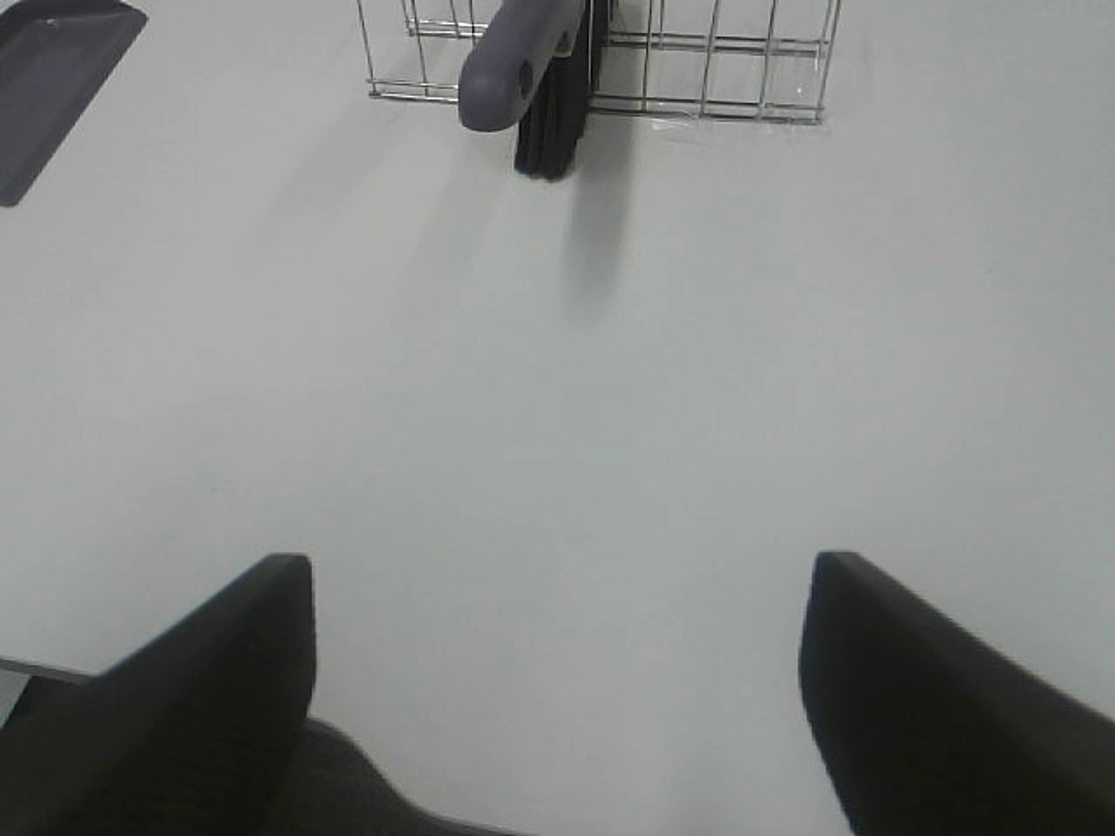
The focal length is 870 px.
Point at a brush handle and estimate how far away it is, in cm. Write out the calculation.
Pixel: (528, 30)
Opposite edges: (484, 35), (541, 75)
Size in the image = √((541 − 484)² + (75 − 35)²) = 70 px
True size ≈ 2.9 cm
Distance from the camera = focal length × true size / size in the image = 870 × 2.9 / 70 = 36.0 cm
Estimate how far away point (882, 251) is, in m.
0.484
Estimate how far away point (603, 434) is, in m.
0.415
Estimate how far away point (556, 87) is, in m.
0.508
